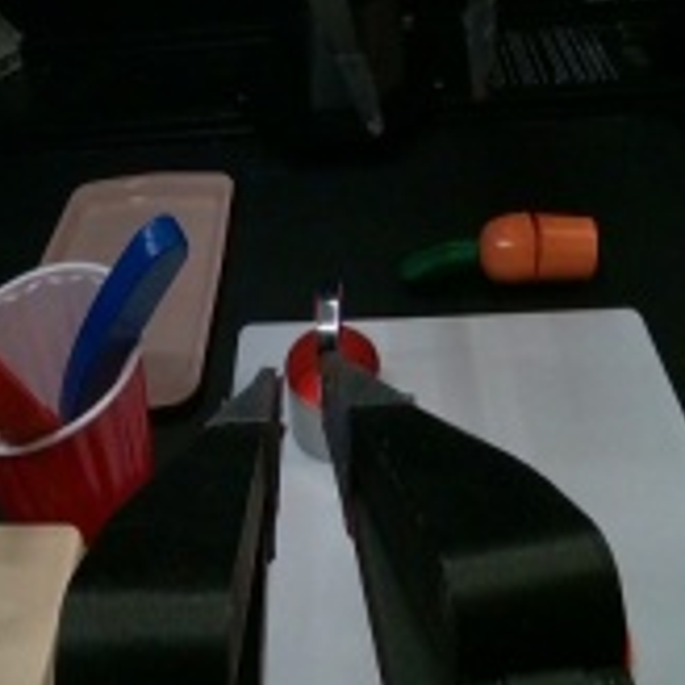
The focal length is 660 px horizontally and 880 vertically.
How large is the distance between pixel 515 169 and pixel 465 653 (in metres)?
0.480

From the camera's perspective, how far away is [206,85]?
0.619 meters

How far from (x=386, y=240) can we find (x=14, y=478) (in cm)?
28.8

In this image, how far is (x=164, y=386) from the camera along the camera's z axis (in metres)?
0.392

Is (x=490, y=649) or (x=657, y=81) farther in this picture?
(x=657, y=81)

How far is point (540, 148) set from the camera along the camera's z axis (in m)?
0.536

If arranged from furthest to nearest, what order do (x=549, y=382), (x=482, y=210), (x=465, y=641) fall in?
(x=482, y=210) > (x=549, y=382) > (x=465, y=641)

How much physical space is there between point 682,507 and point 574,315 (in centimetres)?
11.0

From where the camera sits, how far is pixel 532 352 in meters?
0.397

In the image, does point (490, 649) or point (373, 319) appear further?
point (373, 319)

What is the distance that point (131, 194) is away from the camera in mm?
520

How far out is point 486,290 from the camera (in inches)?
17.21

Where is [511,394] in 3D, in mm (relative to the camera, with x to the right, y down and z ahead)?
(94, 21, 377)

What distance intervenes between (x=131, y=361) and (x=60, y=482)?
0.047 meters

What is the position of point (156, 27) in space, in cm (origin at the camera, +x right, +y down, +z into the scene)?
(-19.8, -25.2, 67.0)

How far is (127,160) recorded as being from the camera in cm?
55.5

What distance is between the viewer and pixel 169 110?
59.5cm

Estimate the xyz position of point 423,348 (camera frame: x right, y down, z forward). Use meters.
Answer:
(0.048, 0.002, 0.402)

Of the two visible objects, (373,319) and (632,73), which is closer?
(373,319)

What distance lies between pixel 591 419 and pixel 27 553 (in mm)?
283

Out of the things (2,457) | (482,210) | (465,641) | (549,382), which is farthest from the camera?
(482,210)

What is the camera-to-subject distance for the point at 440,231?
18.83 inches
